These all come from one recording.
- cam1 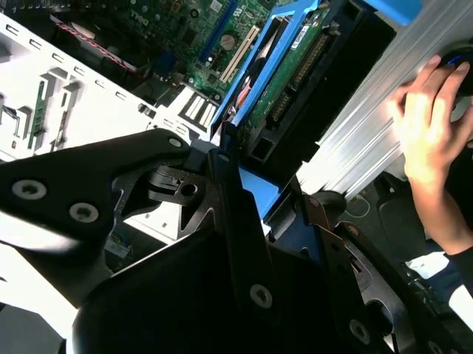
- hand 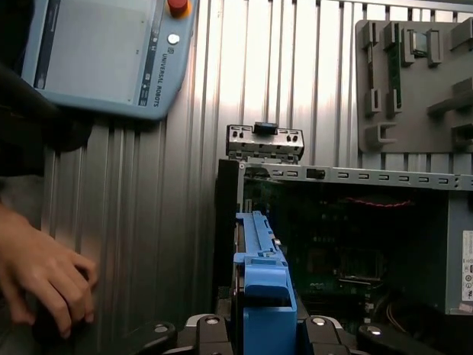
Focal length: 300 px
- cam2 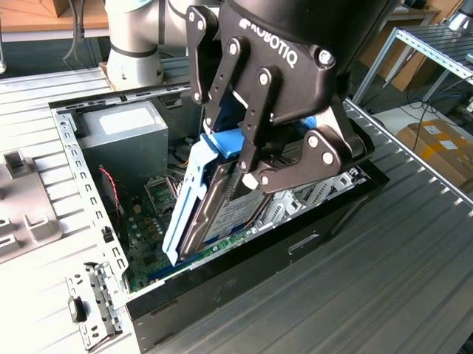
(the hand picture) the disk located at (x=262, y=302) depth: 4.6 inches
